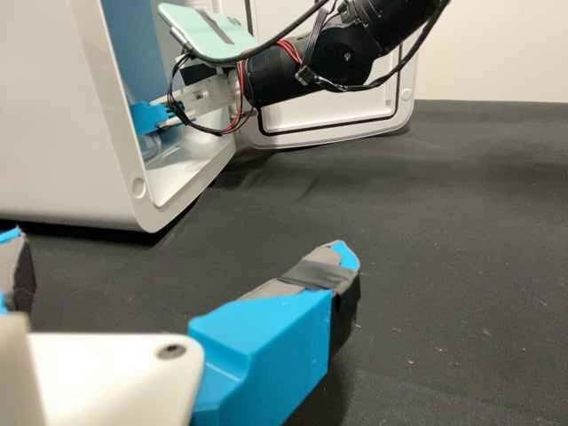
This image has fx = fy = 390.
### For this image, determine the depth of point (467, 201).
41.2 centimetres.

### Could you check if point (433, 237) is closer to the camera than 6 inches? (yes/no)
No.

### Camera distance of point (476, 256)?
32.9 centimetres.

